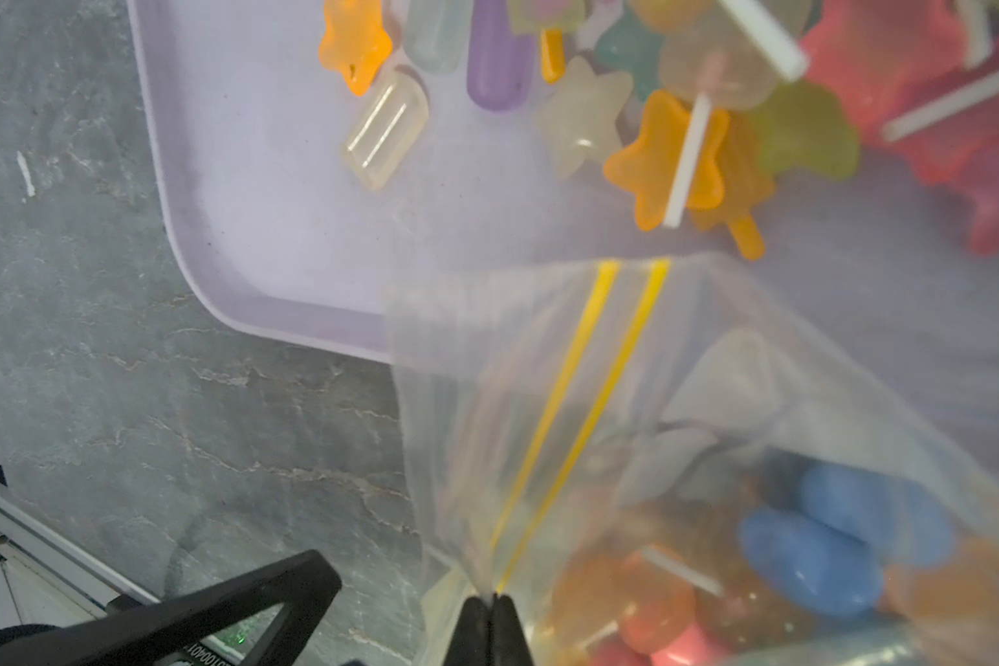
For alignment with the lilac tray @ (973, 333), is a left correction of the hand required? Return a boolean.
false
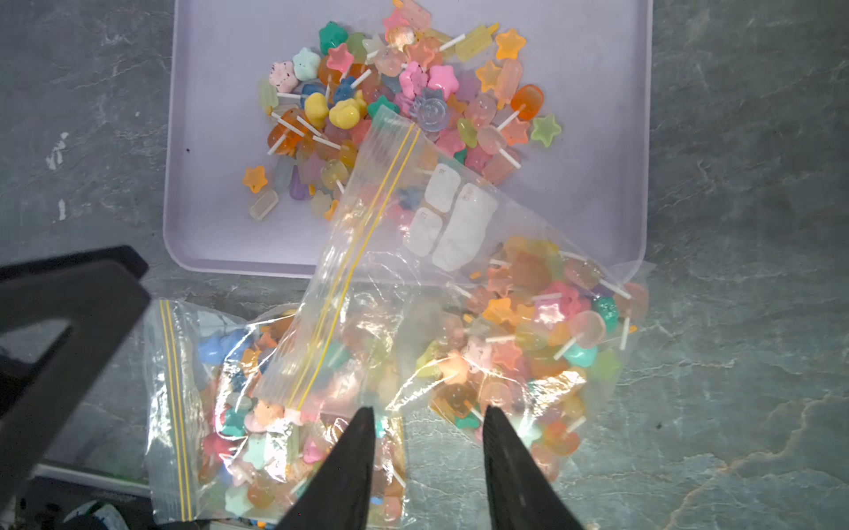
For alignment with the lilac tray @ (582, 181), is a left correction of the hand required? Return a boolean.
false
